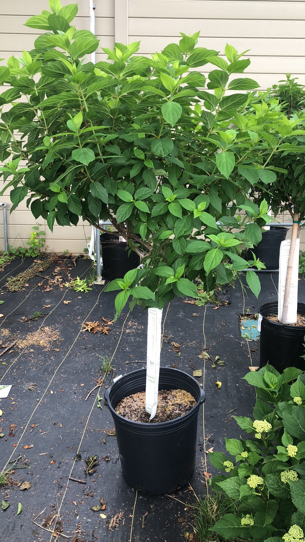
is the white plant tag near (152,359) closer than 100 centimetres to the camera
Reply YES or NO. Answer: NO
Depth reading at the black nursery pot near (157,440) in centimetres? Roughly is fine. Write numbers in words. Answer: One hundred eighty-three centimetres
What's the z-distance of the bamboo stake near (290,266) from the camera in centimetres? Roughly is fine. Write numbers in words. Answer: Two hundred fifty-five centimetres
Looking from the camera, how much further away is pixel (287,93) than the pot rim near (157,424) in centimetres? Roughly is fine. Write numbers in words. Answer: One hundred twenty-two centimetres
For this image, determine the depth of pixel (296,335). I need it in centimetres. Roughly is fine. Write numbers in words. Answer: Two hundred forty-seven centimetres
Depth estimate for pixel (61,337), please. I need it in centimetres. Roughly is fine. Write numbers in words. Answer: Three hundred two centimetres
